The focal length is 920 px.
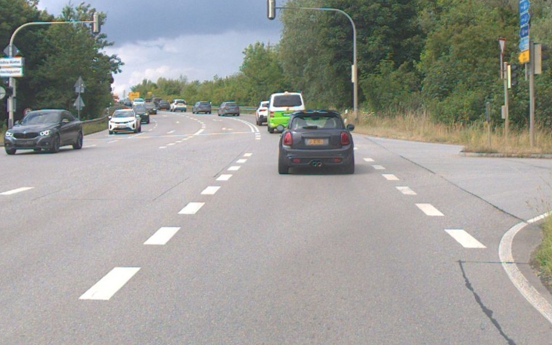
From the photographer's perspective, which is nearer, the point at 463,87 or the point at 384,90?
the point at 463,87

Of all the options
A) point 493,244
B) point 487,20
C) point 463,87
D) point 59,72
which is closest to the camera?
point 493,244

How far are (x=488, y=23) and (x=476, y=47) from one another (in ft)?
35.0

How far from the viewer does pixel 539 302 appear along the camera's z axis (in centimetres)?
749

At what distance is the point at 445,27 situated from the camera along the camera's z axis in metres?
58.4

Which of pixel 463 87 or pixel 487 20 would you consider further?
pixel 487 20

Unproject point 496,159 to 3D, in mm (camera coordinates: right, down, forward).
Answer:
(6017, -320, 25087)

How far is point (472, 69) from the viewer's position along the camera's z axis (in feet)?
153

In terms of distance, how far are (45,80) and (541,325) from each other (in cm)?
7455

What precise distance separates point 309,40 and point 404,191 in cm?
5184

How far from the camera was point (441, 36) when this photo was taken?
172 feet

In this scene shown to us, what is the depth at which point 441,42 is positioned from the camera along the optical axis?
51971 mm

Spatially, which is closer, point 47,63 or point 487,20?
point 487,20

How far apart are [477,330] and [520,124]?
107 feet

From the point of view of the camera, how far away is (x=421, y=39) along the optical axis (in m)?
57.8

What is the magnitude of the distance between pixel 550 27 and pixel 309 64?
29523 mm

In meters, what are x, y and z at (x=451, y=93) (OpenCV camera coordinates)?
(7.85, -3.37, 41.07)

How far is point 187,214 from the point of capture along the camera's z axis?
13.5 m

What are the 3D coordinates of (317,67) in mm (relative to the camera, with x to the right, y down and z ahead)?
(3135, -7623, 69798)

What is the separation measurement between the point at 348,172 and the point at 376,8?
3868cm

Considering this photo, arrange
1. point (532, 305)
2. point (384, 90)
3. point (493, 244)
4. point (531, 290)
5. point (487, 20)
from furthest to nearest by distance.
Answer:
point (487, 20) > point (384, 90) > point (493, 244) > point (531, 290) > point (532, 305)

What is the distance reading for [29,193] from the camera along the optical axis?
16.9 meters

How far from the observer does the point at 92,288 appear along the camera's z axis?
7955 mm
